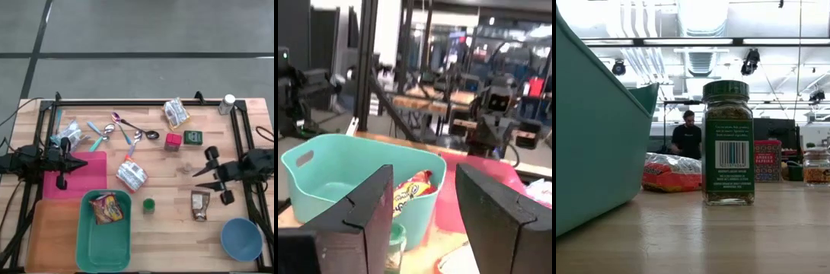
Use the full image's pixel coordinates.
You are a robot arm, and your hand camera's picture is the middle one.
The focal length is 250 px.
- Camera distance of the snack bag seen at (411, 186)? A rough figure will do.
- 44 cm
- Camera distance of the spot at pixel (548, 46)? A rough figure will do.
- 406 cm
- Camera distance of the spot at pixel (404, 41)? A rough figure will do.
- 238 cm
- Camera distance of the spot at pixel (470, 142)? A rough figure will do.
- 70 cm
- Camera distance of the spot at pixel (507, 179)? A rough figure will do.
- 65 cm
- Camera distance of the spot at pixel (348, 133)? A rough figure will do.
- 71 cm
